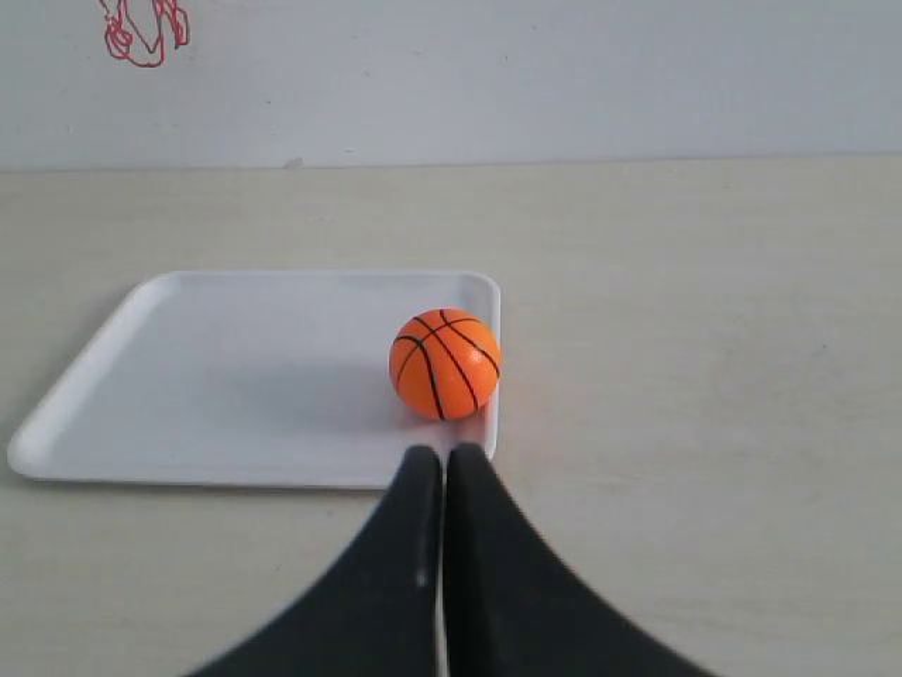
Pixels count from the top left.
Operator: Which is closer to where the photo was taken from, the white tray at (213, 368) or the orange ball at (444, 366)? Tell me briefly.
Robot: The nearer one is the orange ball.
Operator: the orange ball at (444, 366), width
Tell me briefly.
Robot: About 58 mm across.
